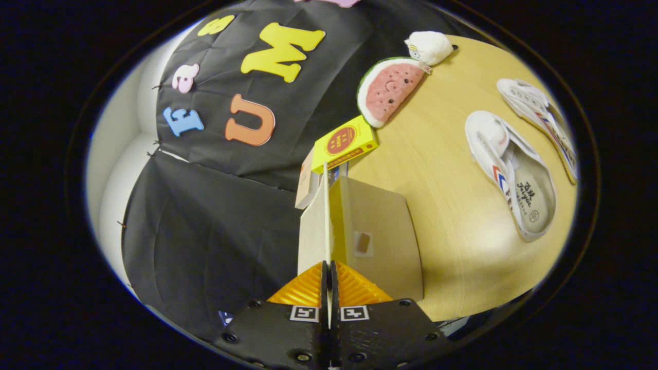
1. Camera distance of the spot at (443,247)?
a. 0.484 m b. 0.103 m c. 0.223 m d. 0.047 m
c
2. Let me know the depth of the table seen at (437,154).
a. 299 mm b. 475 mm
a
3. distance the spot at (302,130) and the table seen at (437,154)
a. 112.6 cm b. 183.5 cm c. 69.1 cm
c
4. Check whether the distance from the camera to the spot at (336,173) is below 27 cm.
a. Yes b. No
b
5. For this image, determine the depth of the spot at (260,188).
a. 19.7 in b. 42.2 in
b
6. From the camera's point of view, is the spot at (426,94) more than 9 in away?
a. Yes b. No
a
